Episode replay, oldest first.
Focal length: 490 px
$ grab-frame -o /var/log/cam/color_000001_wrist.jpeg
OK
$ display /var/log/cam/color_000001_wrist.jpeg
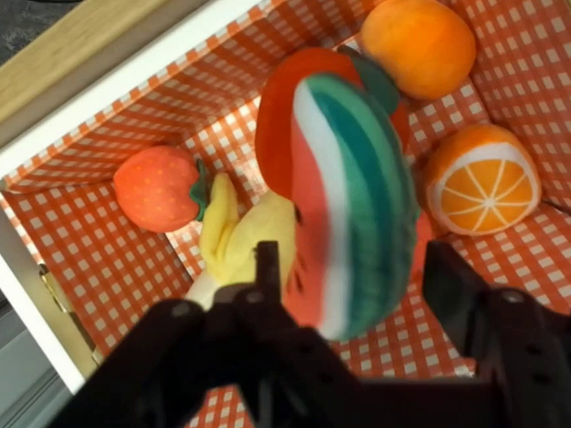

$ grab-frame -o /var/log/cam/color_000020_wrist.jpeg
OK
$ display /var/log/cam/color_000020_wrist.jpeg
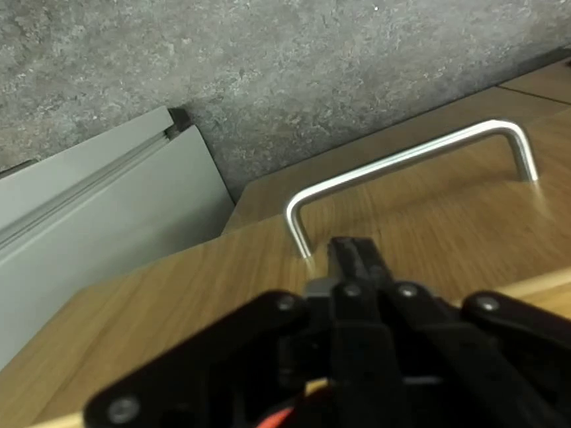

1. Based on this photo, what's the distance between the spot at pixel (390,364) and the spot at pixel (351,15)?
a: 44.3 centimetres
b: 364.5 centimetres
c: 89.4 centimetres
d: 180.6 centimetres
c
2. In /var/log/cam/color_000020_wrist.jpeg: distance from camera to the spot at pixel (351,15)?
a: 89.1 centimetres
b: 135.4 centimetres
a
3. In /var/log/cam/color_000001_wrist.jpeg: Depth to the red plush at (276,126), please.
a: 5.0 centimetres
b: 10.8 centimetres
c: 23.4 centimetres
c
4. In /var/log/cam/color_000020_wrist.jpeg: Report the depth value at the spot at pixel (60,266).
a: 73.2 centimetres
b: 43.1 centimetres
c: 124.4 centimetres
b
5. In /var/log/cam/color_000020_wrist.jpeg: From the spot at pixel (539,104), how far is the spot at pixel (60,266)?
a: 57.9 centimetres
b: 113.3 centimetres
a
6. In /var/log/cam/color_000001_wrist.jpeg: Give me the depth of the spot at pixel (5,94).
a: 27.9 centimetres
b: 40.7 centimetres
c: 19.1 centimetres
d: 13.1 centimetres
c
